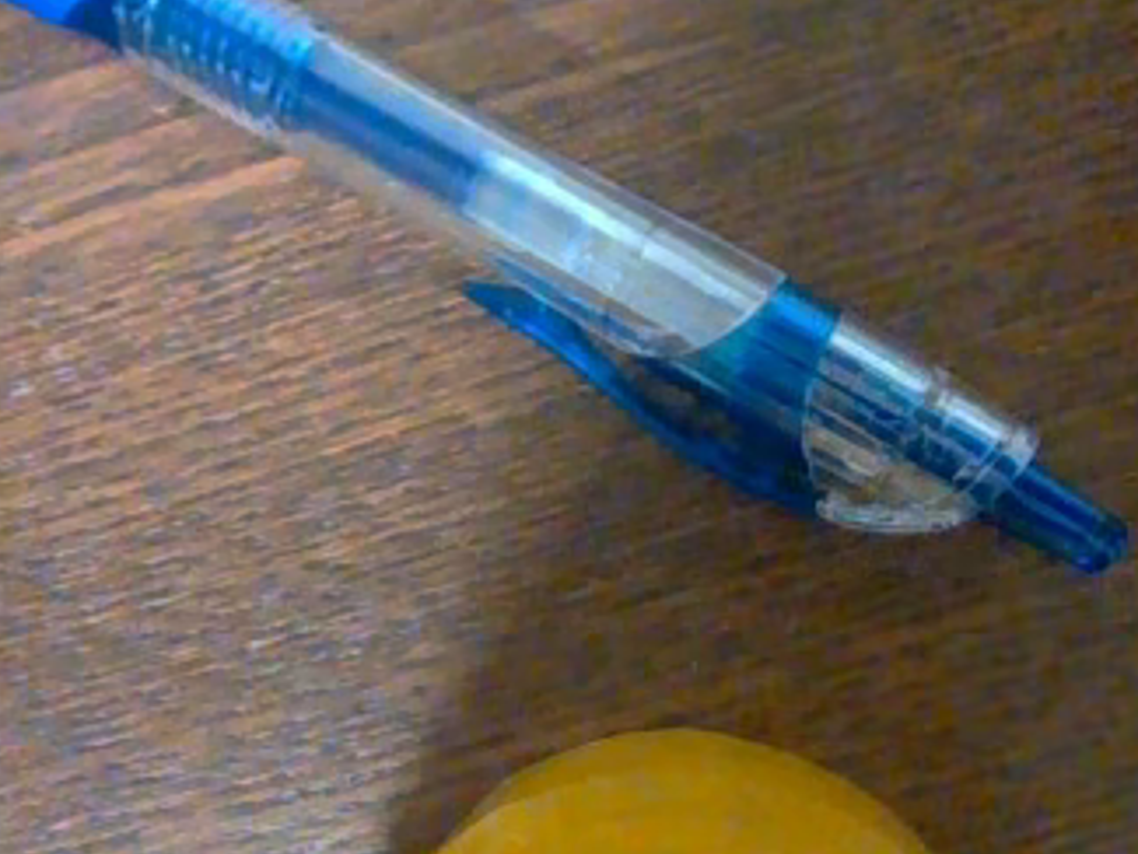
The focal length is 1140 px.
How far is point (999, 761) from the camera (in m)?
0.098
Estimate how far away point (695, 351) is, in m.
0.087
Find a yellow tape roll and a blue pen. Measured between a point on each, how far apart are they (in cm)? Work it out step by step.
Yellow tape roll: pixel (674, 838), depth: about 8.2 cm
Blue pen: pixel (765, 383), depth: about 8.7 cm
Difference across the image: about 3.4 cm
Depth difference = 8.7 - 8.2 = 0.5 cm
Total distance = sqrt(difference across the image^2 + depth difference^2) = sqrt(3.4^2 + 0.5^2) = 3.4 cm
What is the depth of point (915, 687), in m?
0.098
